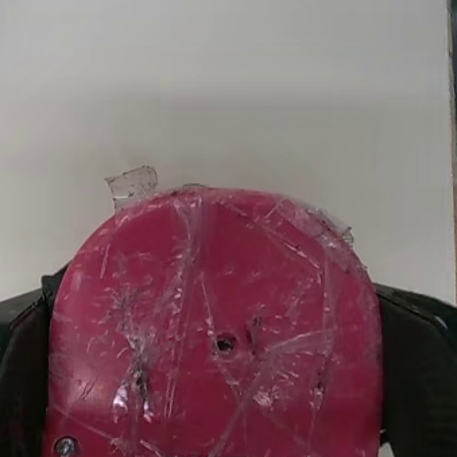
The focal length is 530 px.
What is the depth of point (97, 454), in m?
0.084
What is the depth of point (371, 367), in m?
0.086
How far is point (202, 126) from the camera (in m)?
0.126
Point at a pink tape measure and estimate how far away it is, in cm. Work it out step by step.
Position in the image: (208, 345)
Edge pixels: (49, 350), (382, 361)
Span in pixels = sqrt((382 - 49)^2 + (361 - 350)^2) = 333 px
Actual span ≈ 5.4 cm
Depth = focal length * actual span / span in pixels = 530 * 5.4 / 333 = 8.6 cm
